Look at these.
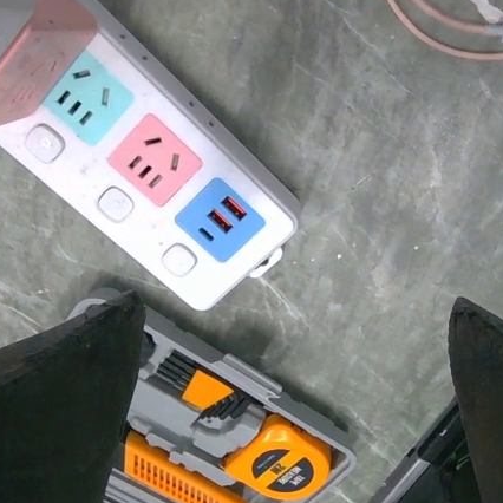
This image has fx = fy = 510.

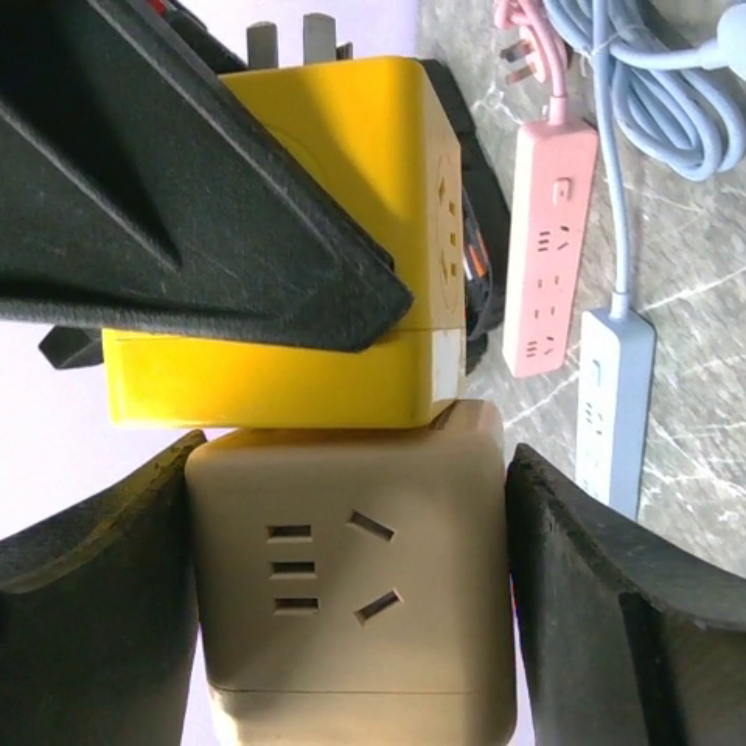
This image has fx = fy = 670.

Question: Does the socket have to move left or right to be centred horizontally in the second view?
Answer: left

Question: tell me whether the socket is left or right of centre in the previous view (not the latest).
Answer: left

